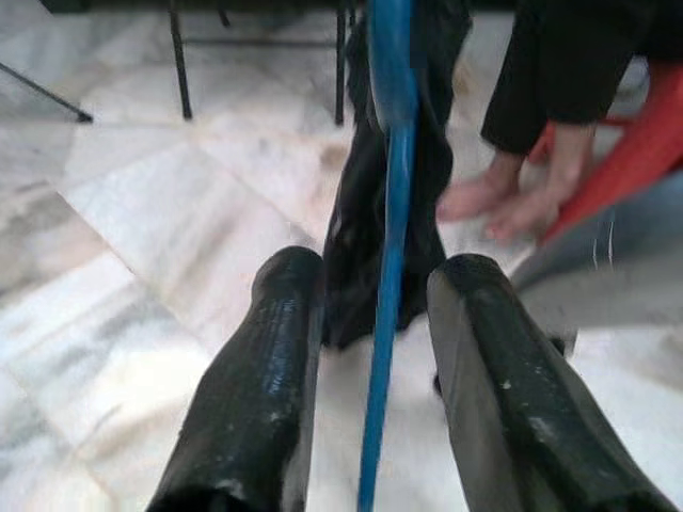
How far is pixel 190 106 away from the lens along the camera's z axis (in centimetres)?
112.5

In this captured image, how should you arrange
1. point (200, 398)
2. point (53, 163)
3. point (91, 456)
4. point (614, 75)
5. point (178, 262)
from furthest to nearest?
point (53, 163) → point (178, 262) → point (91, 456) → point (614, 75) → point (200, 398)

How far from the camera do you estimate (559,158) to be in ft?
2.513

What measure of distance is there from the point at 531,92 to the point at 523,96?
0.059 feet

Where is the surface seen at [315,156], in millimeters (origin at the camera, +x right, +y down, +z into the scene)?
(-64, -242, 1038)

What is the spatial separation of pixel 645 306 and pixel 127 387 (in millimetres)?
780

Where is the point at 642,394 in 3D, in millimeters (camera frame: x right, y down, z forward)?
(550, 252, 775)

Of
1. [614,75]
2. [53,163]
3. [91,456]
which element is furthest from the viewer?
[53,163]

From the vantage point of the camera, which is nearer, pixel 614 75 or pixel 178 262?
pixel 614 75

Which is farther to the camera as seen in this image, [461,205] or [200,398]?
[461,205]

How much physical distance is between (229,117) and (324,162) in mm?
291

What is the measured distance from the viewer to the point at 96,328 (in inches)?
32.18

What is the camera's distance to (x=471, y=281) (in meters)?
0.084

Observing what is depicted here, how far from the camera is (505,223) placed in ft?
2.826

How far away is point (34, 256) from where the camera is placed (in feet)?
2.963

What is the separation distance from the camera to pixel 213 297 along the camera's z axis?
2.789ft

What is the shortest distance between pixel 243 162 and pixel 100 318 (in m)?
0.462

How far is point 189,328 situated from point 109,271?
0.226 metres

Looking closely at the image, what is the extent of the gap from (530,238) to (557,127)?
0.883 feet

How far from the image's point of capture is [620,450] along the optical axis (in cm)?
6.0

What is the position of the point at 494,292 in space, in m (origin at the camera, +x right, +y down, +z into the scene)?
(0.028, 0.007, 0.078)

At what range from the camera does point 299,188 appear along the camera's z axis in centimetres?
99.1
